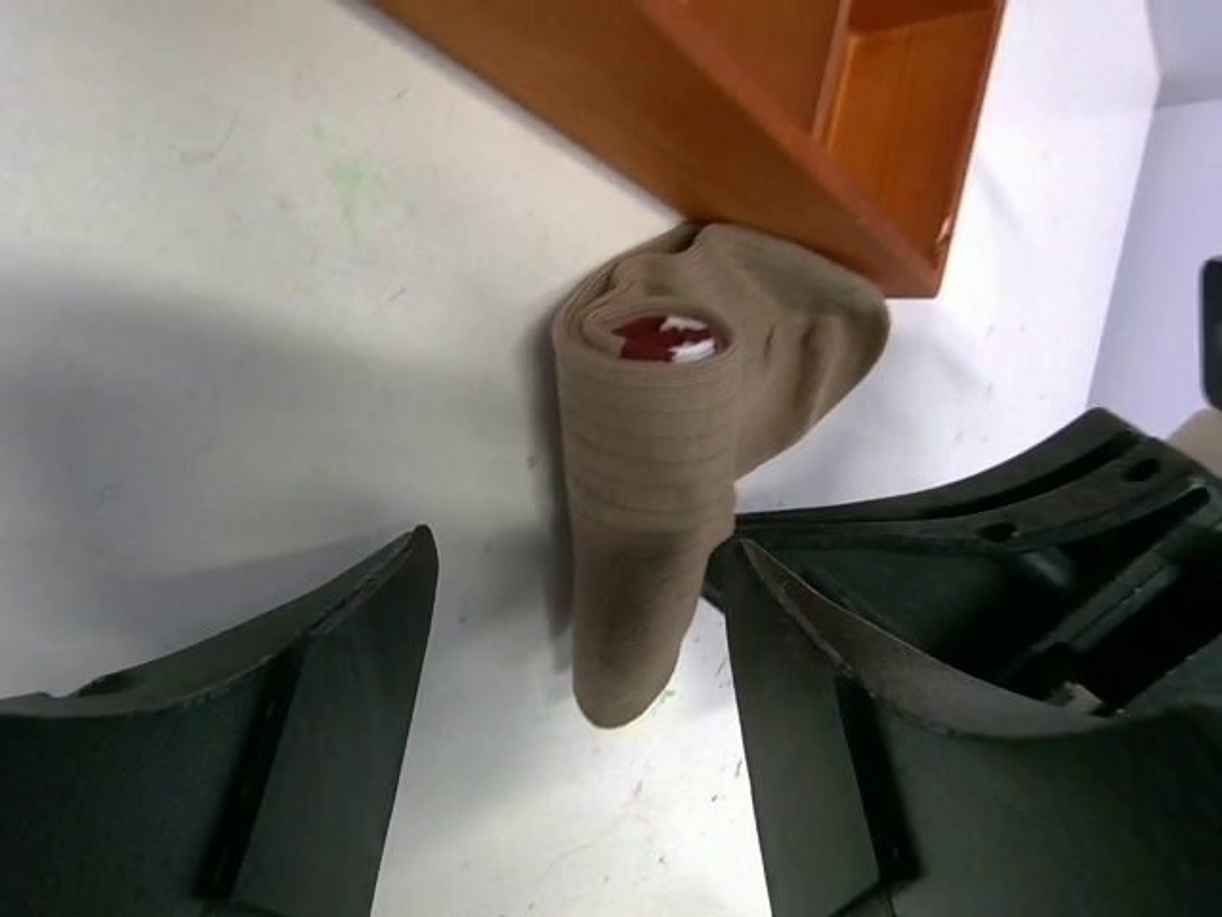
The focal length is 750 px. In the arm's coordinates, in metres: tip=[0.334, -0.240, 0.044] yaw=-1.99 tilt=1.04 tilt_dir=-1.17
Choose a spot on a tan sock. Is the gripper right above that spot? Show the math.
Tan sock: pixel (650, 497)
Where the gripper would land: (471, 520)
Error right in the picture ≈ 0.024 m
Error up in the picture ≈ 0.007 m
Picture right, in the arm's axes = (cos(yaw), sin(yaw)) = (cos(-1.99), sin(-1.99)) = (-0.407, -0.913)
Picture up, in the arm's axes = (-sin(yaw), cos(yaw)) = (0.913, -0.407)
Move = error right * picture right + error up * picture up = 0.024 * (-0.407, -0.913) + 0.007 * (0.913, -0.407) = (-0.003, -0.025) m
Goal = tip + move = (0.334, -0.240) + (-0.003, -0.025) = (0.331, -0.265) m
Length of the move = sqrt((-0.003)^2 + (-0.025)^2) = 0.025 m
Lined up (within 0.02 m)? 0.025 >= 0.02, so no
